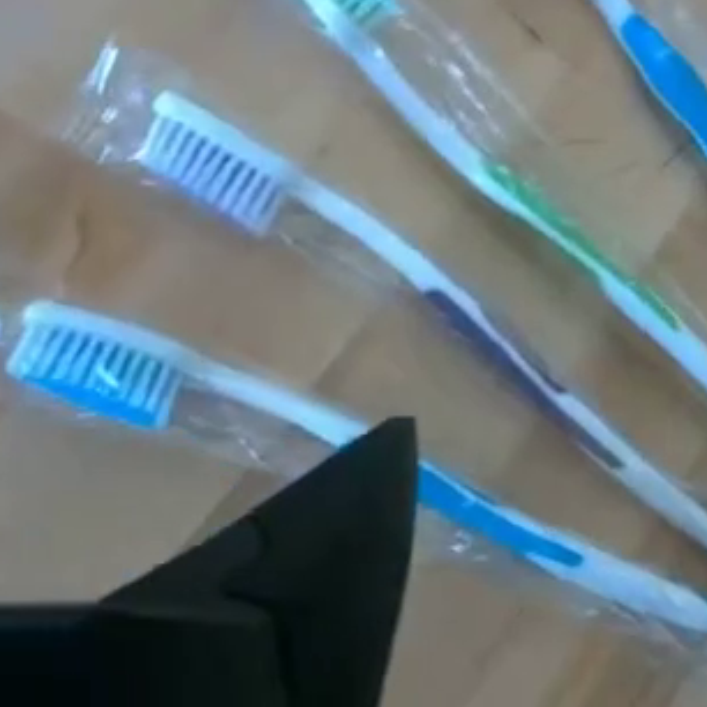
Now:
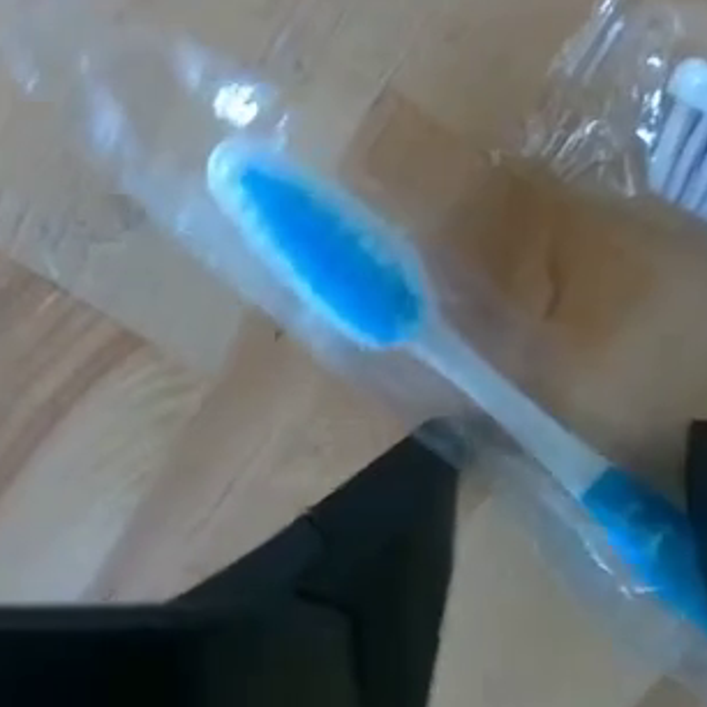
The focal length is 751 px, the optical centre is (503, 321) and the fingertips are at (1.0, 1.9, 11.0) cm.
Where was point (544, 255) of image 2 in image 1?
[77, 210]
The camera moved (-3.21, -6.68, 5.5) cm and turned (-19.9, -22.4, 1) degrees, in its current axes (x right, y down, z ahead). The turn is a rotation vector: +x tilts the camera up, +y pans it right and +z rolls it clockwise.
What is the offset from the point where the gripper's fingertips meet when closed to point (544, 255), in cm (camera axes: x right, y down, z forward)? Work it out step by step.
Match in image 1: (77, 210)
Lens distortion: small
With the camera's turn undone = (77, 210) rotated by (19.9, 22.4, -1) degrees = (382, -45)
Parallax in y = -45 − 255 = -300 px
Pixels from centre = -45 − 321 = -366 px
Depth = (focal length × move down − pixels from centre × move ahead) / parallax = (751 × (-6.68) − (-366) × 5.5) / (-300) = (-5016.68 − (-2013)) / (-300) = -3003.68 / (-300) = 10.0 cm
Right of the camera = (x − centre x) × depth / focal length = (544 − 503) × 10.0 / 751 = 0.5 cm
Down from the camera = (y − centre y) × depth / focal length = (255 − 321) × 10.0 / 751 = -0.9 cm
Offset = (right, down, depth) − fingertips = (0.5, -0.9, 10.0) − (1.0, 1.9, 11.0) = (-0.5, -2.8, -1.0) cm
Between the fingers? no
